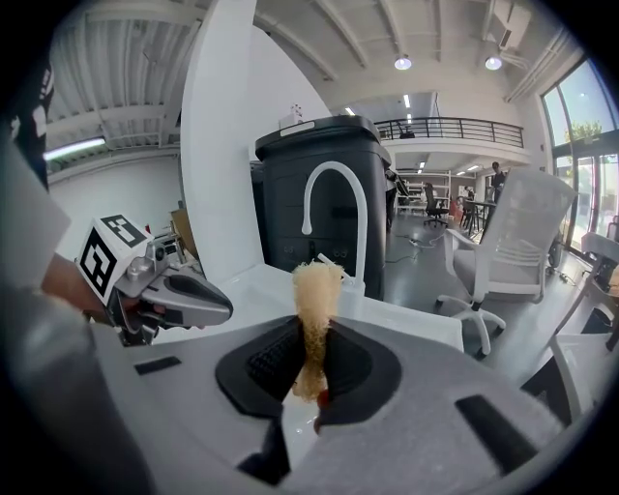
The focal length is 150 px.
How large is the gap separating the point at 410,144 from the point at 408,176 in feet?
3.917

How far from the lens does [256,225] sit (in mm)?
615

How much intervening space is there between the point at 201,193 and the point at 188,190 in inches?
3.39

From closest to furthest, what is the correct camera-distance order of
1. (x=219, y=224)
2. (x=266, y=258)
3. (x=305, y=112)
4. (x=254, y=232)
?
(x=219, y=224)
(x=254, y=232)
(x=266, y=258)
(x=305, y=112)

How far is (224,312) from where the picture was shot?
14.6cm

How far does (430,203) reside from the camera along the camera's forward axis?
321.2 cm

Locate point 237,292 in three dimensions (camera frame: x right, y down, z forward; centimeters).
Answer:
(-28.7, 19.2, 49.7)

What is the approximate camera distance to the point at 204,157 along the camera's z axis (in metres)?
0.390

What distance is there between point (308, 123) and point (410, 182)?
237.41 inches

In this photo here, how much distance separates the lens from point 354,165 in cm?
46.5

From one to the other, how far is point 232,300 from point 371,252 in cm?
56.3

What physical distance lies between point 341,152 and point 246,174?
386mm

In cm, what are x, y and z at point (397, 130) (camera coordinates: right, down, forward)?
(309.6, -413.7, 412.5)

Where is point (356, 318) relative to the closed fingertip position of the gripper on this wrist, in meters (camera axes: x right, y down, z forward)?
(0.104, 0.120, 0.191)

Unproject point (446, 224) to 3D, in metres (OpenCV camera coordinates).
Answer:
(3.562, -0.456, 3.064)

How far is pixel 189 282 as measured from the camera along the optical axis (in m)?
0.167

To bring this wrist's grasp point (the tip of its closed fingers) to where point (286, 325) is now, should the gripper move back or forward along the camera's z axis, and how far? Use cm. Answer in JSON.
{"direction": "back", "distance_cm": 2.1}

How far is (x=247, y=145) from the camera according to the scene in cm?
51.0

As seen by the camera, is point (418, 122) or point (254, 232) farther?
point (418, 122)

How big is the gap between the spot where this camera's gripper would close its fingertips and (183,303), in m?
0.130

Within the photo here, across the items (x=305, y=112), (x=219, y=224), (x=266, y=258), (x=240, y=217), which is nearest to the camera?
(x=219, y=224)

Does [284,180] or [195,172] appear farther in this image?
[284,180]

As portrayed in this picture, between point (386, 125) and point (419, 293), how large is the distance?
617.8 cm

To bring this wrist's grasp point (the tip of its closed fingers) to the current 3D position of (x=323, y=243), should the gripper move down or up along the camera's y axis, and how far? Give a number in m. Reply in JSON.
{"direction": "up", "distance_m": 0.048}

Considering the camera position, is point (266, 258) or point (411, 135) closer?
point (266, 258)

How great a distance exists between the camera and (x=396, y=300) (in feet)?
4.172

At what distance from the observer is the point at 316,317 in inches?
3.36
